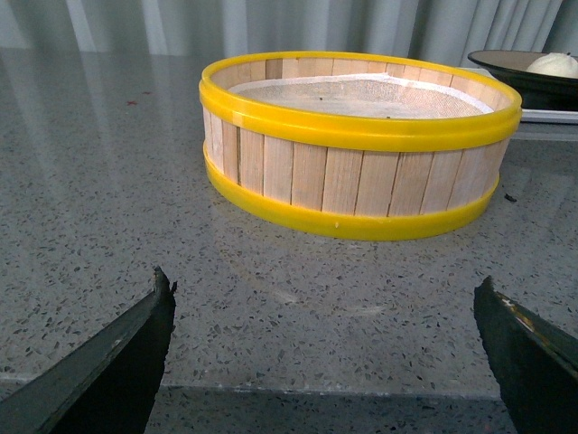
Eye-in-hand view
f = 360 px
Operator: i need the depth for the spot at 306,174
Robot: Approximately 7.3 in.
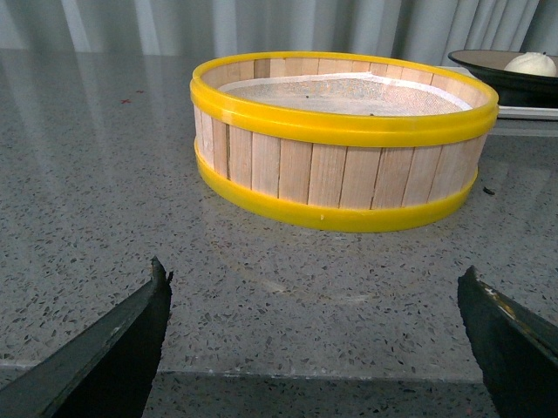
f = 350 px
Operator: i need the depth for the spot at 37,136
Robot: Approximately 12.2 in.
